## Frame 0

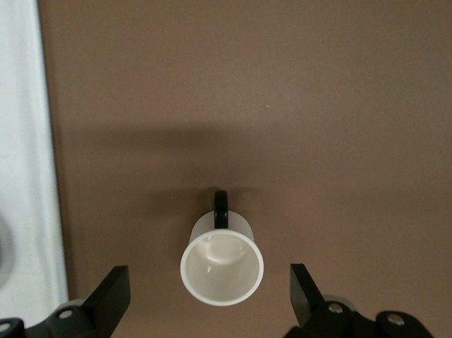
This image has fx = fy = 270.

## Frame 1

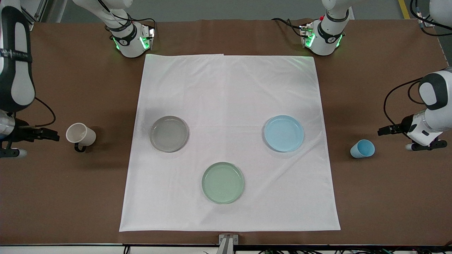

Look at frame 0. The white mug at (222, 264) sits 15.8 inches from the camera.
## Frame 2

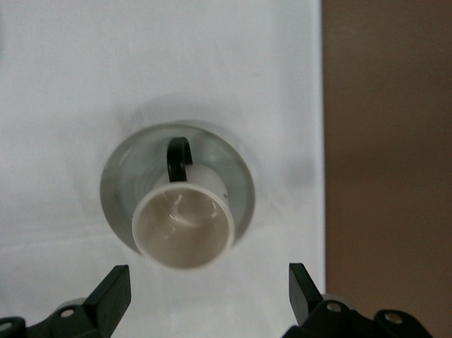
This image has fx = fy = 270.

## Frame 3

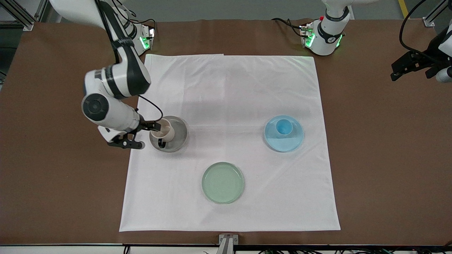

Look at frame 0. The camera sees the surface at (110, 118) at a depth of 14.2 inches.
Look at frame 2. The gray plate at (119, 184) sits 13.0 inches from the camera.
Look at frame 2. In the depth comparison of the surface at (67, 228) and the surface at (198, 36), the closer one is the surface at (198, 36).
